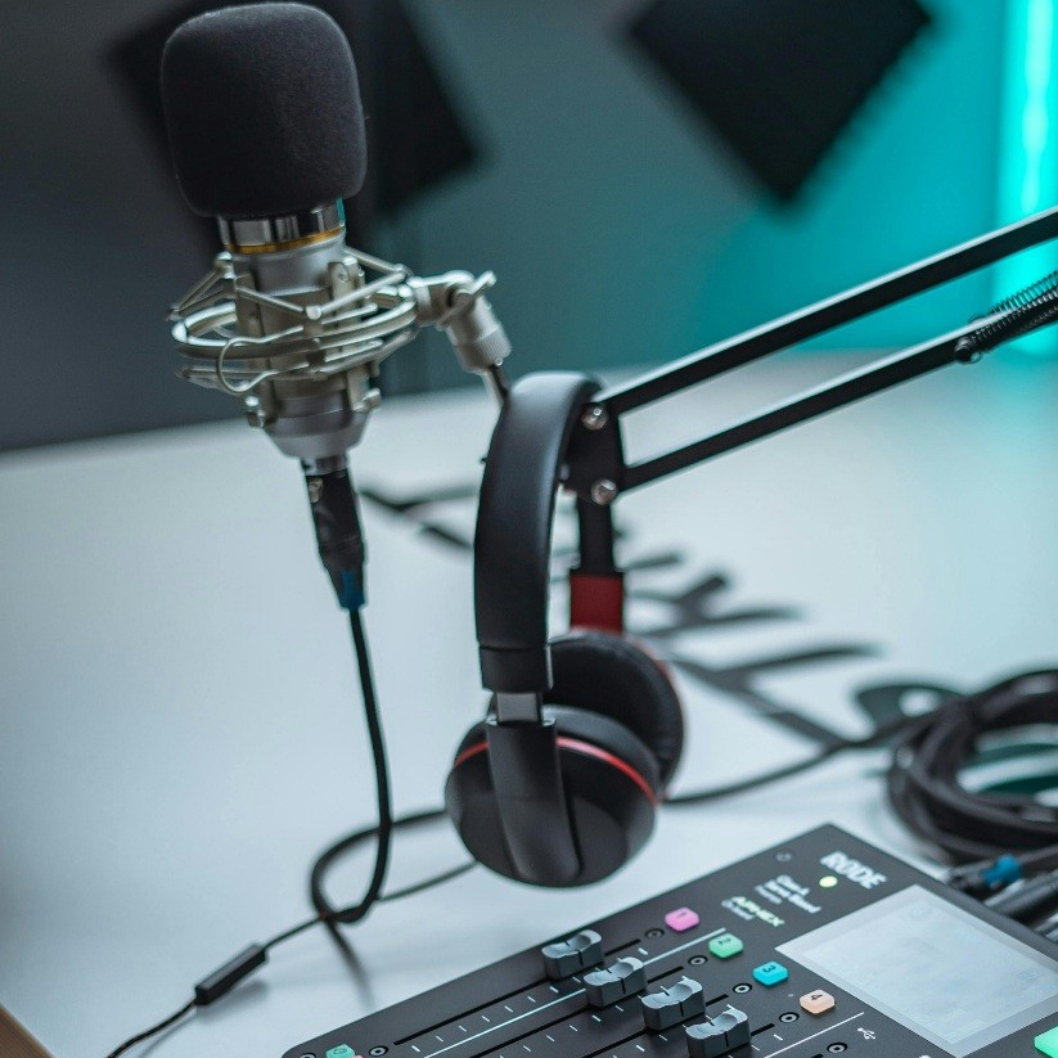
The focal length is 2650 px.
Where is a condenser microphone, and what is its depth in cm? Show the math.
Location: (295, 252)
Edge pixels: (237, 5), (358, 604)
Size in the image = sqrt((358 - 237)^2 + (604 - 5)^2) = 611 px
Real size ≈ 21.0 cm
Depth = focal length * real size / size in the image = 2650 * 21.0 / 611 = 91.1 cm
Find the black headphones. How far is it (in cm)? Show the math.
Location: (557, 693)
Edge pixels: (526, 377), (571, 886)
Size in the image = sqrt((571 - 526)^2 + (886 - 377)^2) = 511 px
Real size ≈ 17.9 cm
Depth = focal length * real size / size in the image = 2650 * 17.9 / 511 = 92.8 cm
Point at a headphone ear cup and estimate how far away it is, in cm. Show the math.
Location: (586, 791)
Edge pixels: (445, 804), (660, 786)
Size in the image = sqrt((660 - 445)^2 + (804 - 786)^2) = 216 px
Real size ≈ 7.6 cm
Depth = focal length * real size / size in the image = 2650 * 7.6 / 216 = 93.2 cm
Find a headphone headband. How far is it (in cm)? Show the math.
Location: (523, 527)
Edge pixels: (502, 690), (544, 372)
Size in the image = sqrt((544 - 502)^2 + (690 - 372)^2) = 321 px
Real size ≈ 10.8 cm
Depth = focal length * real size / size in the image = 2650 * 10.8 / 321 = 89.2 cm
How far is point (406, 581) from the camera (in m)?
1.371
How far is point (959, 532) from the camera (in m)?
1.474
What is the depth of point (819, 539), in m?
1.471
